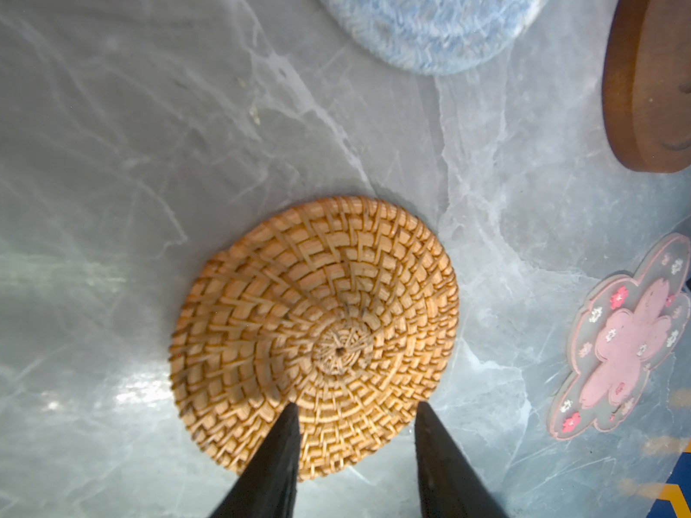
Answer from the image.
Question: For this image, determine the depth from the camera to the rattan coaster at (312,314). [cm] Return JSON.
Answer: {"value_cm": 9.9}

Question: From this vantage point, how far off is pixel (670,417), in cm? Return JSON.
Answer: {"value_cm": 29.2}

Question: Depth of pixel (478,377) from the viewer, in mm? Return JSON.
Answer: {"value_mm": 152}

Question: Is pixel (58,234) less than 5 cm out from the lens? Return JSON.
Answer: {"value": false}

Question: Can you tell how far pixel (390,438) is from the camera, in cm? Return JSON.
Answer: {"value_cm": 12.9}

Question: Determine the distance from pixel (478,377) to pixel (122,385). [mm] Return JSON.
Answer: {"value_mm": 152}

